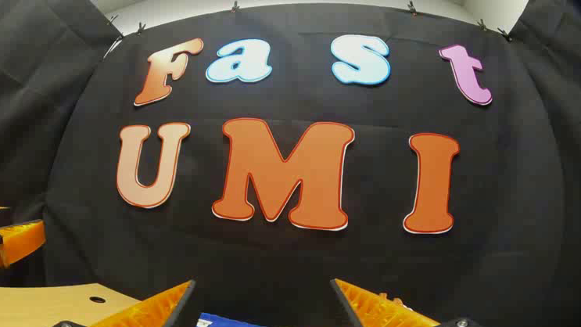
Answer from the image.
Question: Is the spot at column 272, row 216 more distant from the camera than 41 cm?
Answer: Yes.

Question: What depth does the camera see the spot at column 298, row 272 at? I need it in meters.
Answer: 0.567 m.

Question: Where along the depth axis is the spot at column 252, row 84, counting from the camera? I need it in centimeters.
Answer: 73.9 cm.

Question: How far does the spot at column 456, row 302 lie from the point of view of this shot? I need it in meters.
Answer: 0.486 m.

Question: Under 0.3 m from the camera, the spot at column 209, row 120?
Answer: No.

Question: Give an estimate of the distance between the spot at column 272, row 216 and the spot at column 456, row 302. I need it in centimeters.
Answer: 61.0 cm.

